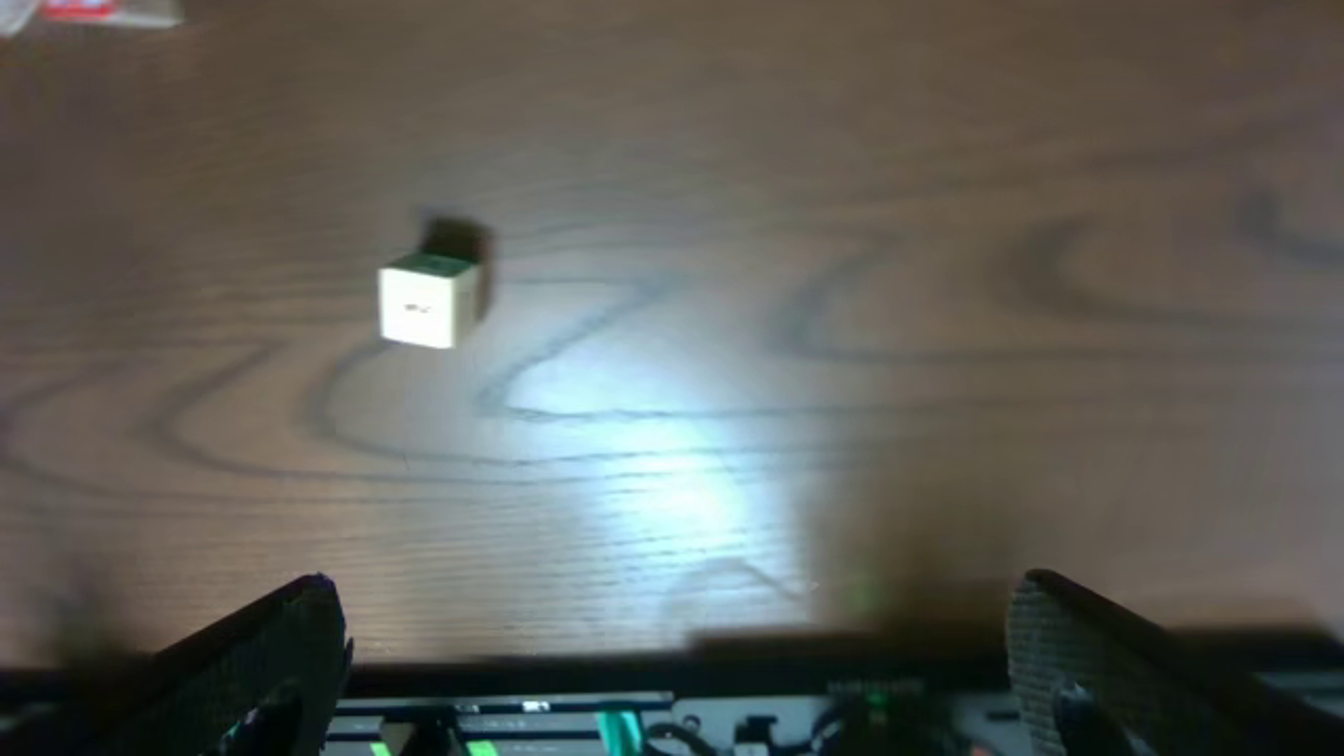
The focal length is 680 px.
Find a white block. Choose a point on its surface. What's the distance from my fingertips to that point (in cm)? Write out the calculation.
Where the fingertips would meet: at (664, 624), depth ≈ 9.5 cm
White block: at (427, 282), depth ≈ 27.0 cm
Forward = object depth − fingertip depth = 27.0 − 9.5 = 17.5 cm
Right of the fingertips ≈ -9.4 cm
Down from the fingertips ≈ -7.1 cm
Straight-line distance = √(forward² + right² + down²) = √(17.5² + (-9.4)² + (-7.1)²) = 21.1 cm
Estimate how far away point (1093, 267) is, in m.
0.258
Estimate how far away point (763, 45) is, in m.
0.247
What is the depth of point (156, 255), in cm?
31.8
